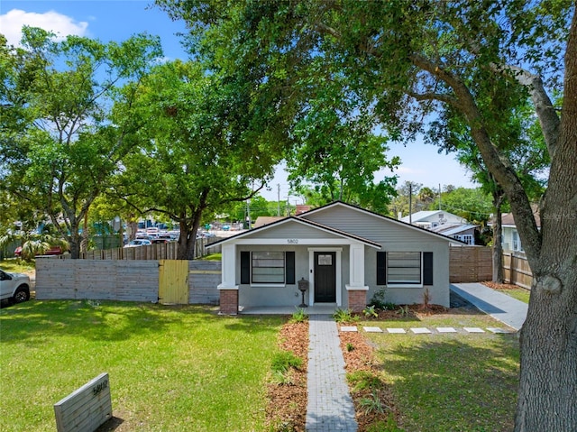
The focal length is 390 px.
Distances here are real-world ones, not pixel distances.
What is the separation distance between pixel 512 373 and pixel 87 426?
764 centimetres

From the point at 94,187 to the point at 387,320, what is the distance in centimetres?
1264

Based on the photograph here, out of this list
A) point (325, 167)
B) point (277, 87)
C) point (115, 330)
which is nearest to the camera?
point (277, 87)

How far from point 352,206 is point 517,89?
28.3 feet

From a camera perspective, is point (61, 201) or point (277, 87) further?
point (61, 201)

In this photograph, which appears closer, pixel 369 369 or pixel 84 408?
pixel 84 408

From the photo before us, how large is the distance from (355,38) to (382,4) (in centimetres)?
67

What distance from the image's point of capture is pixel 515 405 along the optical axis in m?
6.41

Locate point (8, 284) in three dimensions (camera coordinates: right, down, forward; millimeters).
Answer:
(-10398, 2545, 14648)

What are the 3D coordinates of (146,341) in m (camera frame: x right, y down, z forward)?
(-3.67, 3.23, 10.18)

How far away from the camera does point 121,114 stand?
1662cm

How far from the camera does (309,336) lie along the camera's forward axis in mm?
10727

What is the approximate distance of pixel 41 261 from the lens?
15.8 meters

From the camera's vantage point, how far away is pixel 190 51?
10547mm

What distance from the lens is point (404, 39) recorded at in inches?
221

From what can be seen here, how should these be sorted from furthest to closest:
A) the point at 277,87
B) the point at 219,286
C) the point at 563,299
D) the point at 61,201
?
the point at 61,201 → the point at 219,286 → the point at 277,87 → the point at 563,299

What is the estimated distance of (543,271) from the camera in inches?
191

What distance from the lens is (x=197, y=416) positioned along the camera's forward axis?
615 cm

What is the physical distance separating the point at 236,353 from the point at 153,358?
185 cm

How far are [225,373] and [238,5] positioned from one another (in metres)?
6.77

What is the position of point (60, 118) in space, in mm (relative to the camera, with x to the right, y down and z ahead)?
(-9164, -3920, 15875)

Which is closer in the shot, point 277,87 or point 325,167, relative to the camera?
point 277,87

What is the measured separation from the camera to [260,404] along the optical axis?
6535 millimetres
